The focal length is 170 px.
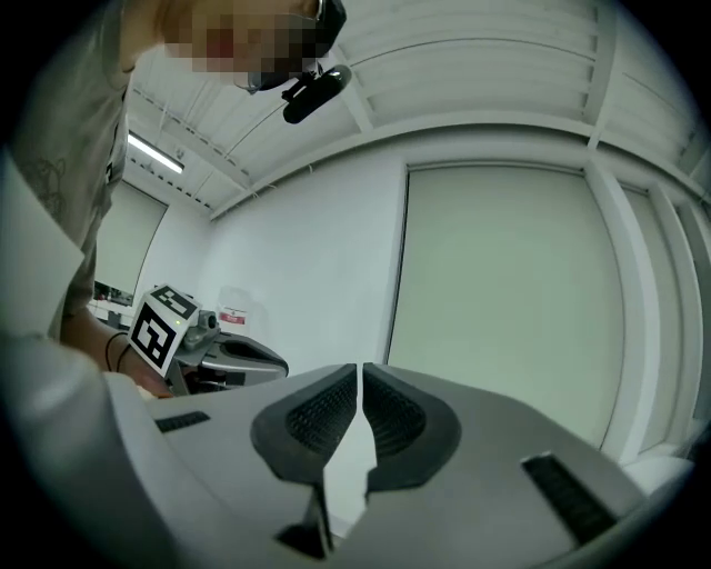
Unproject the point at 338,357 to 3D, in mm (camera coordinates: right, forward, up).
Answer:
(-101, 838, -384)

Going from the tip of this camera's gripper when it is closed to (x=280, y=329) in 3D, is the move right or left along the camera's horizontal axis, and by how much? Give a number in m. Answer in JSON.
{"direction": "left", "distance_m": 0.519}

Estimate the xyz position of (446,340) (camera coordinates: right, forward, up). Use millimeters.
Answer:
(447, 769, -285)

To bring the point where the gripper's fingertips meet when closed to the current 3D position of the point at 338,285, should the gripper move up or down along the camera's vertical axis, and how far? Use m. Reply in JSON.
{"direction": "up", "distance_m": 0.049}

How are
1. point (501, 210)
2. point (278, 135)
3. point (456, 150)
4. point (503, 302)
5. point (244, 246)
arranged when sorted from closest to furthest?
point (503, 302), point (501, 210), point (456, 150), point (278, 135), point (244, 246)

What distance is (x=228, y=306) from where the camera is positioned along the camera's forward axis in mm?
1021

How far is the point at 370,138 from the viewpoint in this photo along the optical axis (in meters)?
1.083

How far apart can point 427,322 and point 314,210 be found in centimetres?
116.5

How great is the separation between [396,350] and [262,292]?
3.631 feet

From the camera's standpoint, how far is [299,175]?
1.635 metres

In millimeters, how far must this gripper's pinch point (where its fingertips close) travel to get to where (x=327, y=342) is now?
844

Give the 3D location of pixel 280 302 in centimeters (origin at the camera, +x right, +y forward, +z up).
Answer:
(-55.3, 113.9, -13.3)

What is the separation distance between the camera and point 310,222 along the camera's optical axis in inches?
49.43

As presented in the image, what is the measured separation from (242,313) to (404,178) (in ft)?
5.111

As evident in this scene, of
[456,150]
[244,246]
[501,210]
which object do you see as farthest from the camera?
[244,246]

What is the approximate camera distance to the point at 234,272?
1617mm

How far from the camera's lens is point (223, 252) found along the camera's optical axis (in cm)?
198.3

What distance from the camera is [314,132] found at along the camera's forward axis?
4.037ft

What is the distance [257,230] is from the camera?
65.09 inches

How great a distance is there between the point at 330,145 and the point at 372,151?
14.53 inches

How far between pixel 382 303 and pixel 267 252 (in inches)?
46.58

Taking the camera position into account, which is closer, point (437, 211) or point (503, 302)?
point (503, 302)

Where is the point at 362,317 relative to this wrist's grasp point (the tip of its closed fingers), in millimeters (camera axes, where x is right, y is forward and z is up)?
(34, 741, -116)

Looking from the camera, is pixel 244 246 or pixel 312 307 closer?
pixel 312 307

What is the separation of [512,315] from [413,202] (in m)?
0.919

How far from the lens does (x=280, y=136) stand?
127.5cm

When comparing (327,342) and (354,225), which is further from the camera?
(354,225)
